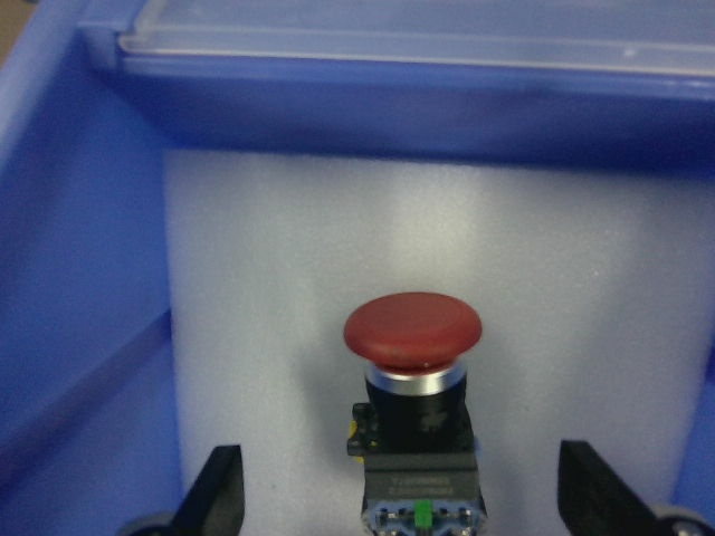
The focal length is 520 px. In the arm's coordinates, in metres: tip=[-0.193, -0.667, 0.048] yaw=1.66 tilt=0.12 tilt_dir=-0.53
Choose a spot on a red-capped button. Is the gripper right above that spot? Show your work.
Red-capped button: pixel (413, 333)
Going straight down, the gripper lands at: (398, 454)
Offset right in the picture ~ 0.004 m
Offset up in the picture ~ 0.043 m
Picture right, in the arm's axes = (cos(yaw), sin(yaw)) = (cos(1.66), sin(1.66)) = (-0.089, 0.996)
Picture up, in the arm's axes = (-sin(yaw), cos(yaw)) = (-0.996, -0.089)
Move = offset right * picture right + offset up * picture up = 0.004 * (-0.089, 0.996) + 0.043 * (-0.996, -0.089) = (-0.043, 0.000) m
New position = tip + move = (-0.193, -0.667) + (-0.043, 0.000) = (-0.236, -0.667) m
Distance to move = sqrt((-0.043)**2 + 0.000**2) = 0.043 m
Lined up (within 0.02 m)? 0.043 >= 0.02, so no
